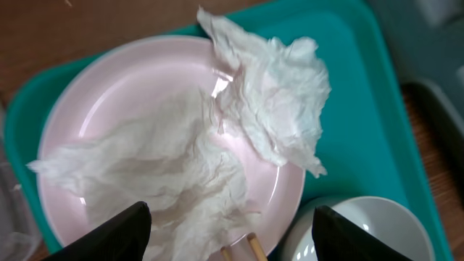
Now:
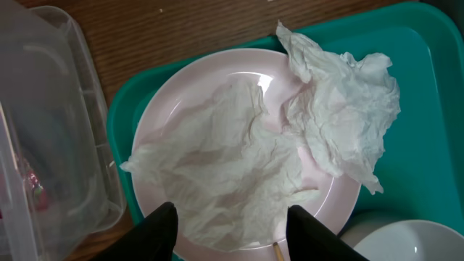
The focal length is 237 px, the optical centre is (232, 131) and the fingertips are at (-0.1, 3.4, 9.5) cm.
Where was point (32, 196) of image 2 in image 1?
out of view
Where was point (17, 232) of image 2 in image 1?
out of view
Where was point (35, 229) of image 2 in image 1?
out of view
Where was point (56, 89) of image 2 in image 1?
out of view
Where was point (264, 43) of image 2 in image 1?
[188, 32]
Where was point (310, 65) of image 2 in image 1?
[236, 49]
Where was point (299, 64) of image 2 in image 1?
[224, 49]
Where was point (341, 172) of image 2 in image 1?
[285, 161]
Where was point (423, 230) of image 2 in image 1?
[368, 206]
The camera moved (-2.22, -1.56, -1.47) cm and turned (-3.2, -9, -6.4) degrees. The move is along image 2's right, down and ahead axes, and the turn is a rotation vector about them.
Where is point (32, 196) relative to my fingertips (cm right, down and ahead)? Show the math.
In image 1: out of view, so can't triangulate
Depth by eye ≈ 11.3 cm
Right of the camera ≈ -9.7 cm
Down from the camera ≈ 3.2 cm
Offset = (right, down, depth) − fingertips = (-9.7, 3.2, 11.3) − (-0.1, 3.4, 9.5) = (-9.6, -0.2, 1.8) cm
Between the fingers? no
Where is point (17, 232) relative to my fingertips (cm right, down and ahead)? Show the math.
In image 1: out of view, so can't triangulate
Depth by eye ≈ 10.6 cm
Right of the camera ≈ -9.8 cm
Down from the camera ≈ 4.6 cm
Offset = (right, down, depth) − fingertips = (-9.8, 4.6, 10.6) − (-0.1, 3.4, 9.5) = (-9.7, 1.2, 1.1) cm
Between the fingers? no
